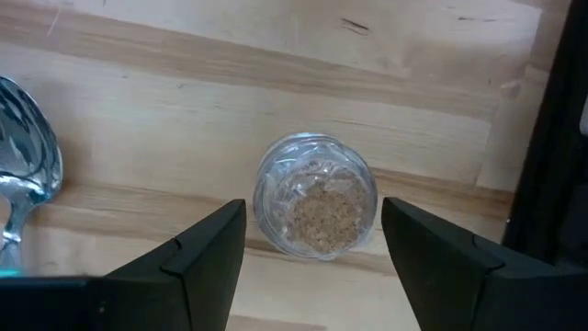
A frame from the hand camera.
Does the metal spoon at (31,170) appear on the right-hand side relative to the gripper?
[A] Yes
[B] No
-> B
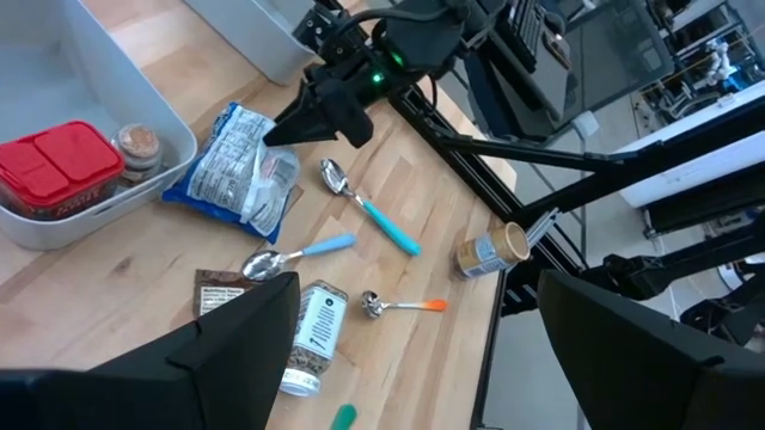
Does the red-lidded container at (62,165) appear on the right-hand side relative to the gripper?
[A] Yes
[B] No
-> B
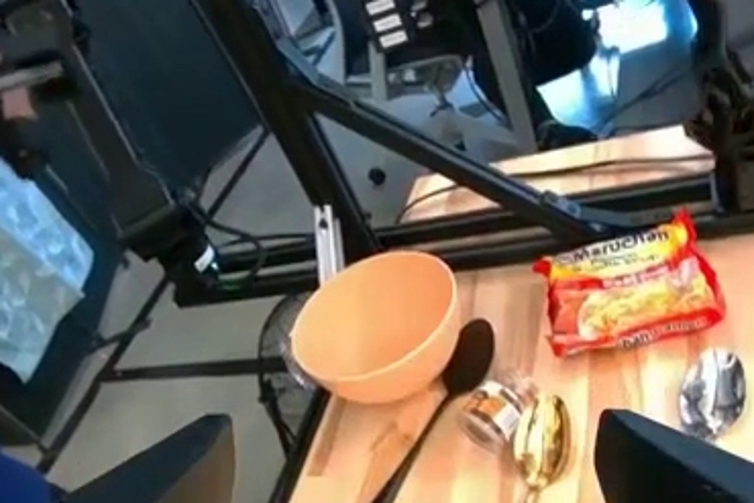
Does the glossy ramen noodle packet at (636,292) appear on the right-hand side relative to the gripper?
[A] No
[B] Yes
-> B
